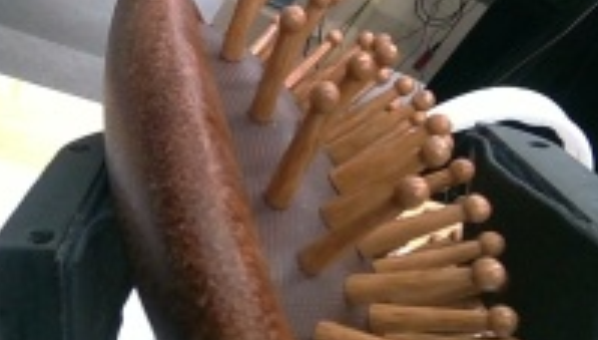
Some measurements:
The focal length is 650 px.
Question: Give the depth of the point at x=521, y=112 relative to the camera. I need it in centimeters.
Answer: Roughly 16.8 centimeters from the viewpoint.

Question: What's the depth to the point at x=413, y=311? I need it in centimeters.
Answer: Approximately 7.9 centimeters.

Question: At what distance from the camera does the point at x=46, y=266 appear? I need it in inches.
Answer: Around 2.7 inches.

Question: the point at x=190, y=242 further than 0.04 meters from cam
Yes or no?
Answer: yes

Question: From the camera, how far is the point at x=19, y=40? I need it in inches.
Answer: Around 56.5 inches.

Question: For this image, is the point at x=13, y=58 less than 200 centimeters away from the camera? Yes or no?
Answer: yes

